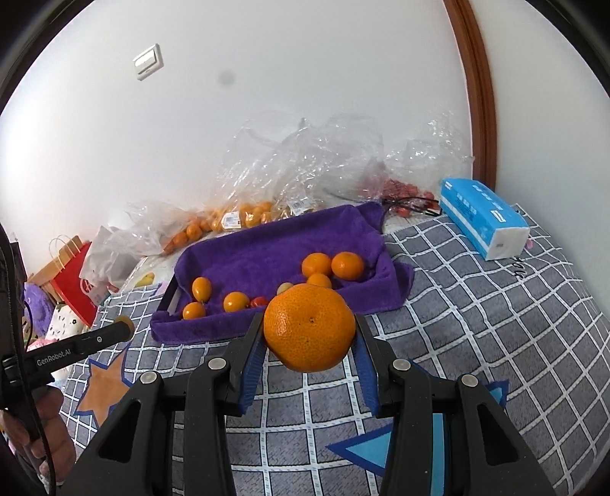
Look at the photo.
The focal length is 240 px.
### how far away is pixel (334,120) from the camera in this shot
29.3 centimeters.

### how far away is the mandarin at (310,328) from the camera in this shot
9.6 centimeters.

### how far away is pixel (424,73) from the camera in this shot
37.1 centimeters.

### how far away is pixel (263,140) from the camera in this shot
42.0 centimeters.

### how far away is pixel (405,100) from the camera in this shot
42.2 centimeters.

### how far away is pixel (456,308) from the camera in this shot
21.2 centimeters.

